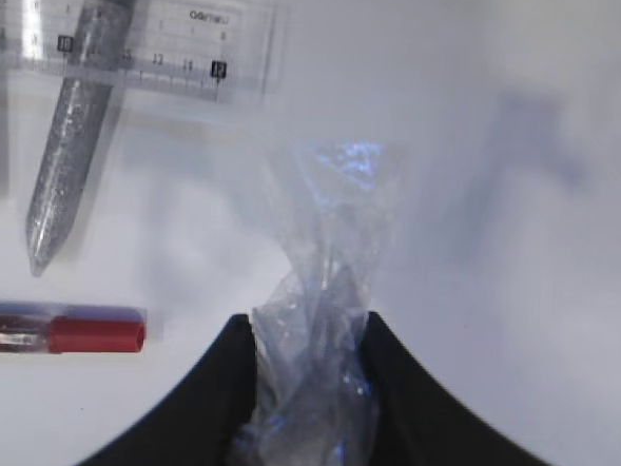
Operator: the depth at point (324, 105)?
1: 19.2 cm
2: 37.4 cm
Robot: 1
Operator: What's the depth of point (409, 14) in this frame?
1: 38.8 cm
2: 18.5 cm
Robot: 2
Operator: Point (453, 293) — depth?
1: 21.0 cm
2: 33.8 cm
Robot: 1
Operator: How far from point (71, 63) is point (598, 102)?
1: 32.8 cm
2: 19.2 cm
Robot: 2
